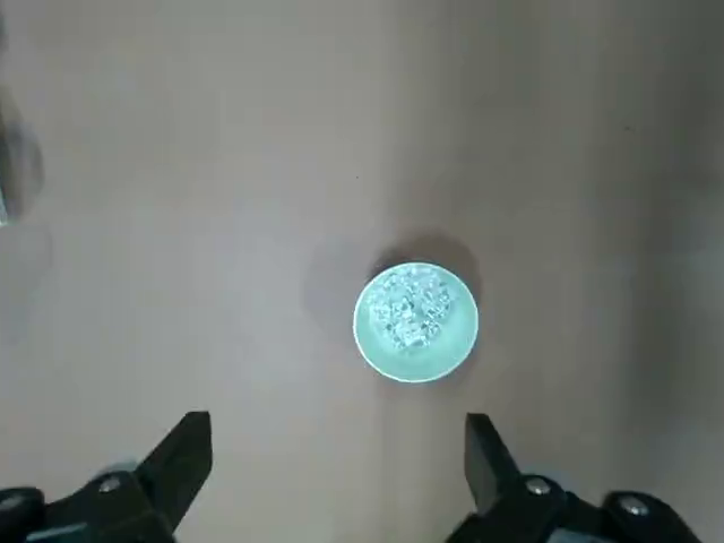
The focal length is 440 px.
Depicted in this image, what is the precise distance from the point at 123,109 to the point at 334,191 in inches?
9.99

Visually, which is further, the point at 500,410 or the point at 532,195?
the point at 500,410

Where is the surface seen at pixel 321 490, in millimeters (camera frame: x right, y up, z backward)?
(-55, -277, -569)

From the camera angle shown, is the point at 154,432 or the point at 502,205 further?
the point at 154,432

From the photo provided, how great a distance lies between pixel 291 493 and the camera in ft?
1.873

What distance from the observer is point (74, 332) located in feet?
1.767

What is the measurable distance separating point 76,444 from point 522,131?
672mm

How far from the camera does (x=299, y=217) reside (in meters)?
0.506

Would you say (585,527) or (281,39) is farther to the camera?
(281,39)

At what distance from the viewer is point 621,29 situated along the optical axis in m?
0.463

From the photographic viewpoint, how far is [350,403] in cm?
54.6

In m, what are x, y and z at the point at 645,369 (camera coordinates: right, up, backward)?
(0.341, -0.111, -0.527)

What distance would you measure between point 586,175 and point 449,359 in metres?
0.257

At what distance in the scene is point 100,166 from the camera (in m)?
0.502

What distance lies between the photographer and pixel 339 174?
0.497m

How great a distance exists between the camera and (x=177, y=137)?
19.43 inches

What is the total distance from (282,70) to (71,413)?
499mm

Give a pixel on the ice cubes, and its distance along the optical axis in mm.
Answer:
(408, 307), 509 mm
